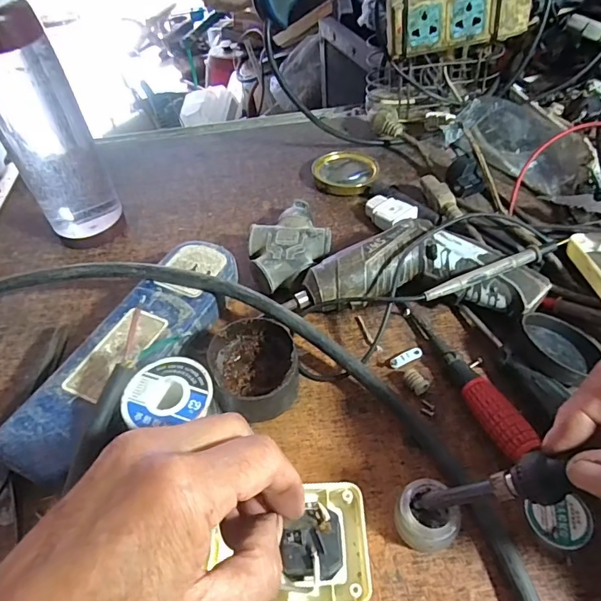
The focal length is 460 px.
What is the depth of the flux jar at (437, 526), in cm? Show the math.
Endpoints: (427, 478), (427, 553)
Actual size ≈ 4.2 cm
Apparent size = 553 - 478 = 75 px
Depth = focal length · actual size / apparent size = 460 · 4.2 / 75 = 25.8 cm
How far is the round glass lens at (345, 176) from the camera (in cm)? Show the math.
Endpoints: (311, 173), (378, 173)
Actual size ≈ 7.0 cm
Apparent size = 378 - 311 = 67 px
Depth = focal length · actual size / apparent size = 460 · 7.0 / 67 = 48.1 cm
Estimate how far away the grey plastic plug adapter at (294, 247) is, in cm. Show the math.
Endpoints: (257, 285), (329, 228)
Actual size ≈ 8.0 cm
Apparent size = √((329 - 257)² + (285 - 228)²) = 92 px
Depth = focal length · actual size / apparent size = 460 · 8.0 / 92 = 40.0 cm
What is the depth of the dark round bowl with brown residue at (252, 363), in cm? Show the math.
Endpoints: (252, 317), (252, 423)
Actual size ≈ 7.2 cm
Apparent size = 423 - 317 = 106 px
Depth = focal length · actual size / apparent size = 460 · 7.2 / 106 = 31.2 cm
